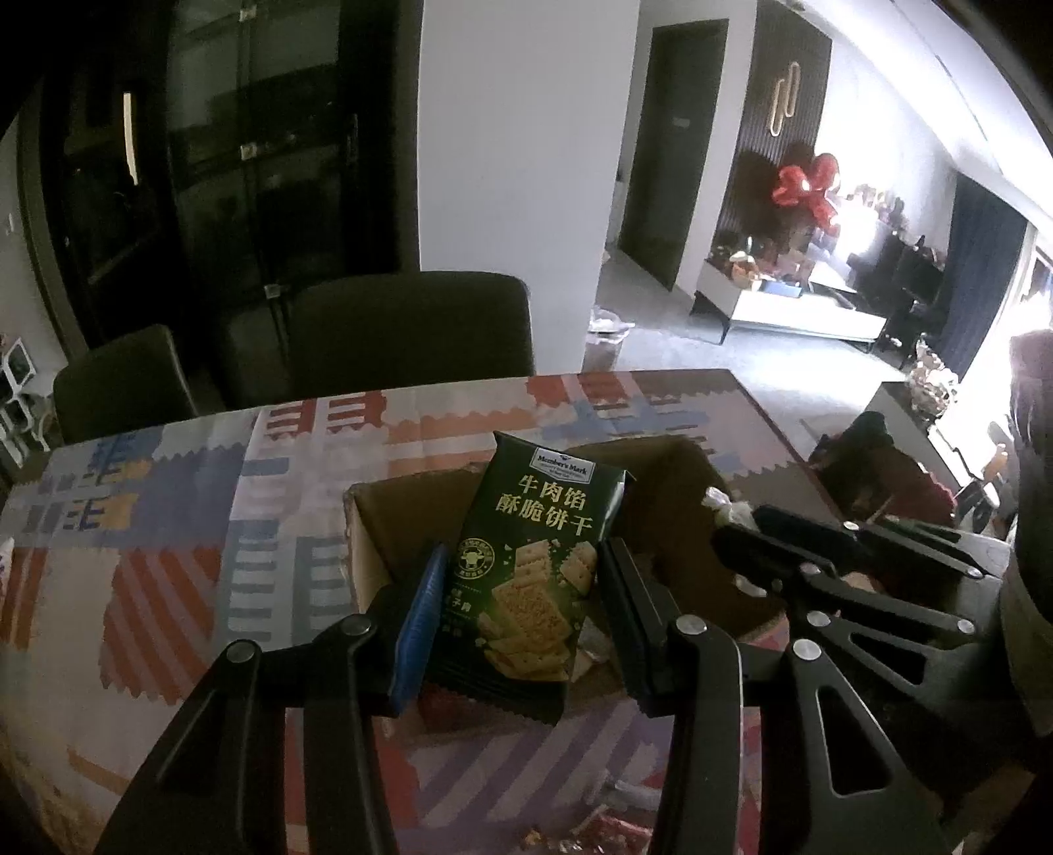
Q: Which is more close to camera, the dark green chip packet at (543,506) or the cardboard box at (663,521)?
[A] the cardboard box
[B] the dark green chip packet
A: B
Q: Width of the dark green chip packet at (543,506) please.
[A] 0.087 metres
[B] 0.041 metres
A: B
